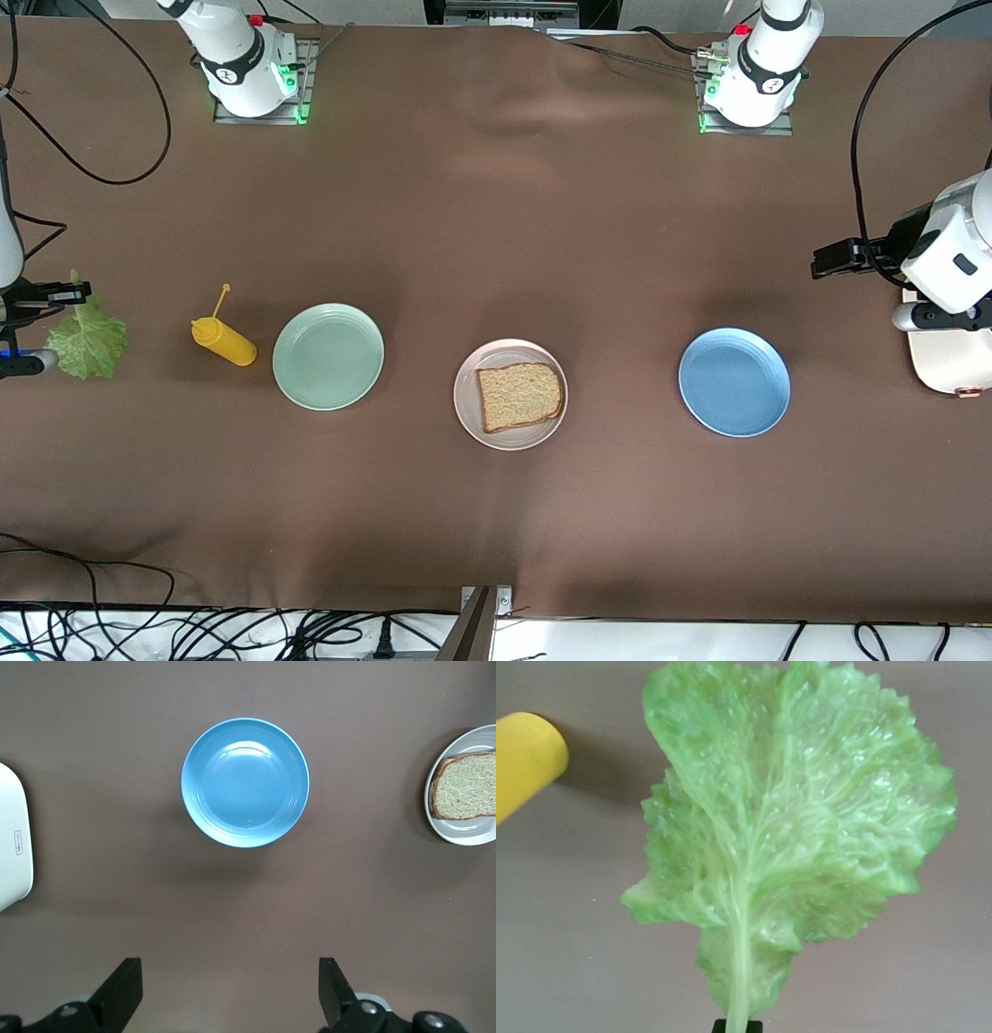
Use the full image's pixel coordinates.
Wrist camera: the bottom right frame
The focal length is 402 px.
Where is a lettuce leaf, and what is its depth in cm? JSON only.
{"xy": [790, 825], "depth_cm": 12.8}
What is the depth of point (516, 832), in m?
0.335
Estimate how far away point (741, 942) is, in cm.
14.4
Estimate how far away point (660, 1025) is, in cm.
49.1
